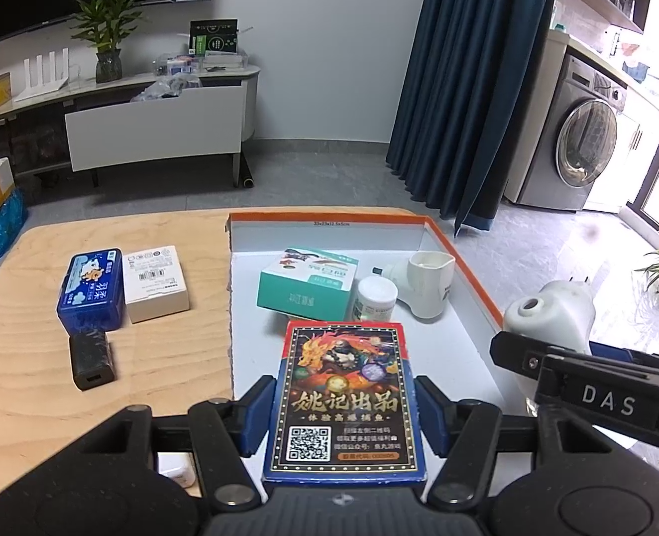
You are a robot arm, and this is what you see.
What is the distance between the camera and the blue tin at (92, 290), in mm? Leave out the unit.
284
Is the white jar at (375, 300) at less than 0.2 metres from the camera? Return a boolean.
False
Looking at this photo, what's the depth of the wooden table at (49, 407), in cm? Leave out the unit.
21.8
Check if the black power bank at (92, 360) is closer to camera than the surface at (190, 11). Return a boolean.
True
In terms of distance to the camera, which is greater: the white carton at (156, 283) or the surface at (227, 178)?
surface at (227, 178)
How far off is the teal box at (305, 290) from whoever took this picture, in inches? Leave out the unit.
11.0
